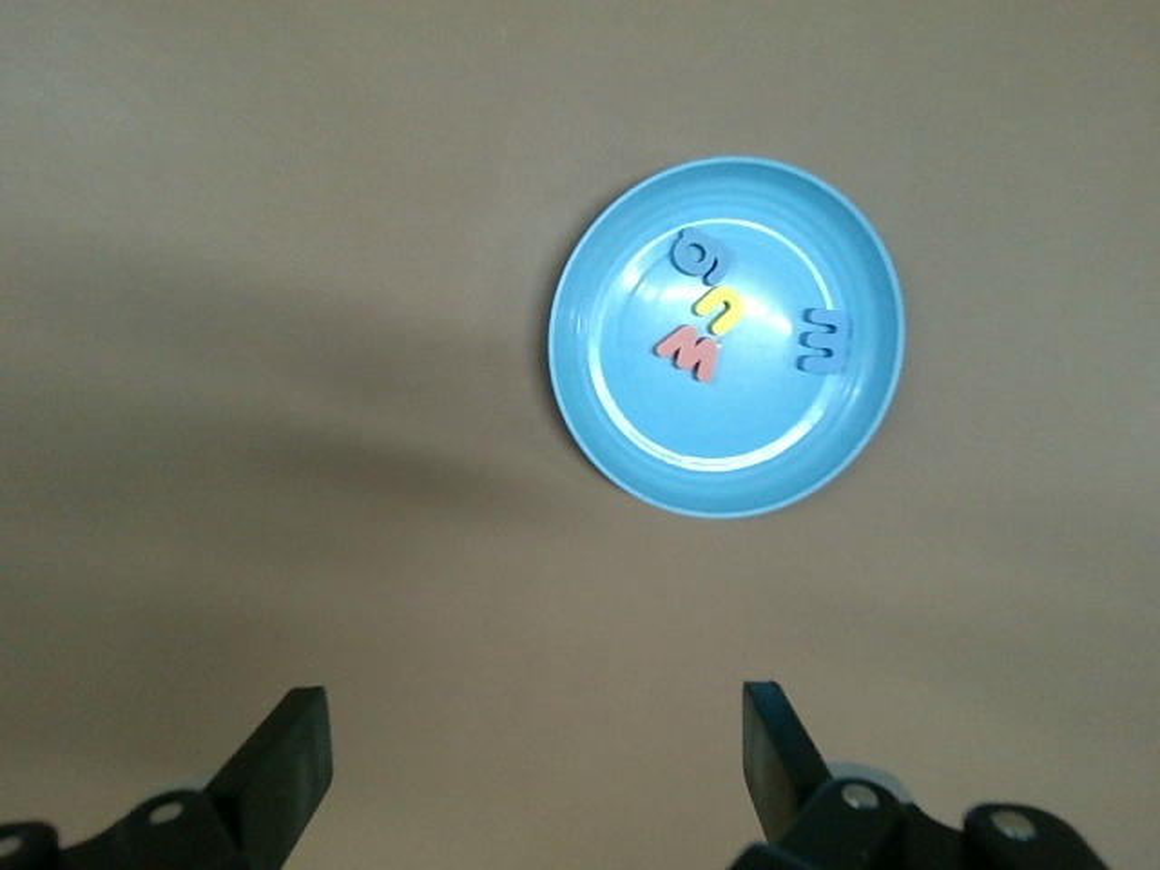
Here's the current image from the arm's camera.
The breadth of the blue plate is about 0.198 metres.
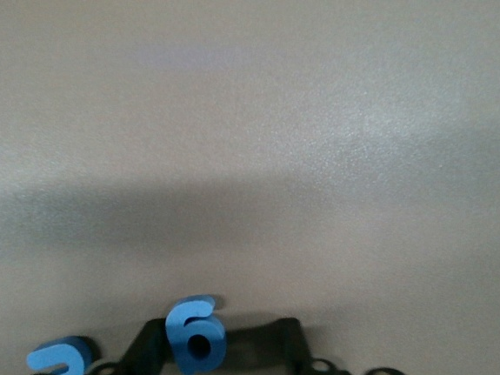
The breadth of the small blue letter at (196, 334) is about 0.024 metres.
